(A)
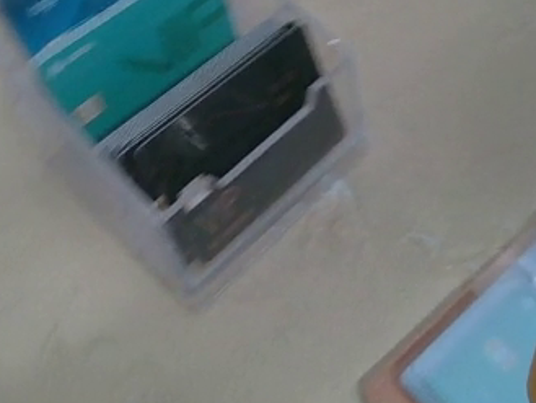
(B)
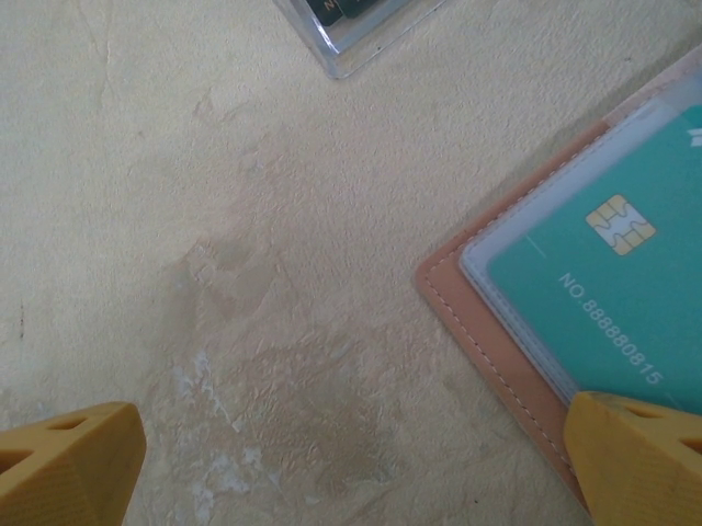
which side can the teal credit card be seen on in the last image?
right

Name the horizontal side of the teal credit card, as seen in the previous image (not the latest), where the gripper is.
right

